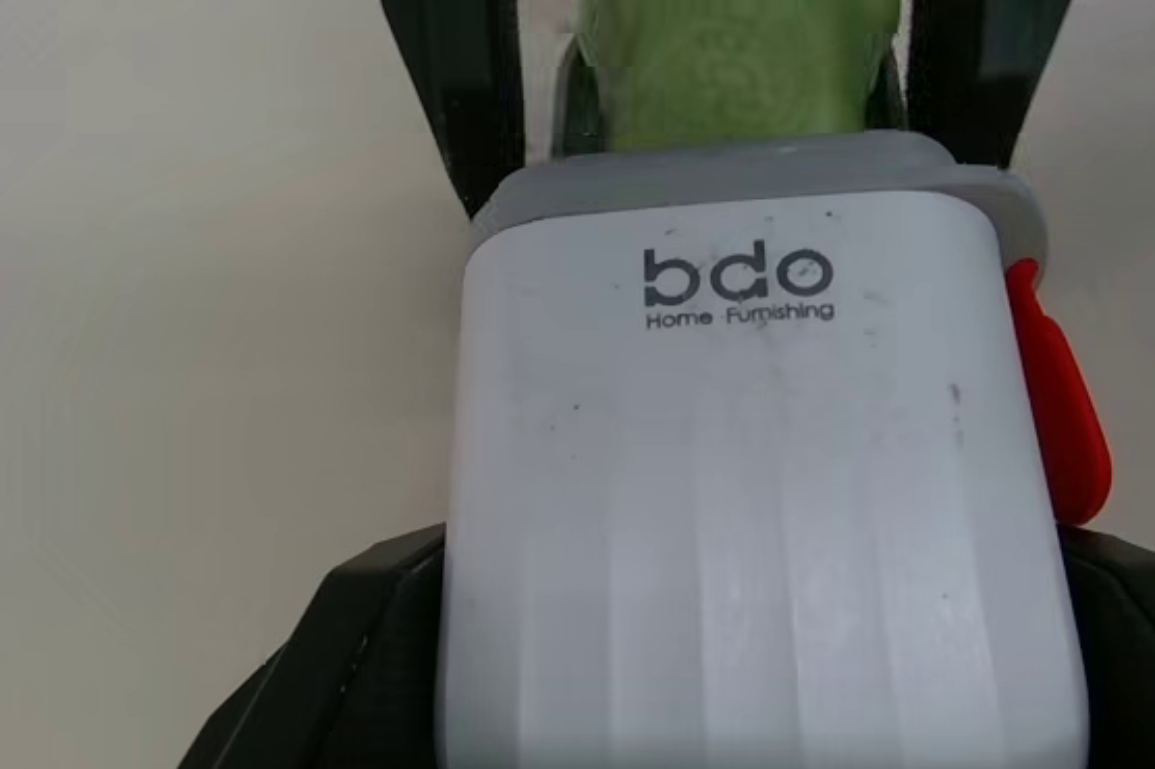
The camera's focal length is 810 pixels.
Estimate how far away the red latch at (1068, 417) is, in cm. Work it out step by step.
Physical span: about 3.0 cm
Edges: (1035, 262), (1090, 520)
Span in the image = sqrt((1090 - 1035)^2 + (520 - 262)^2) = 264 px
Depth = focal length * physical span / span in the image = 810 * 3.0 / 264 = 9.2 cm
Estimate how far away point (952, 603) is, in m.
0.07
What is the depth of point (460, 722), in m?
0.07
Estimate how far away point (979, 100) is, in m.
0.10
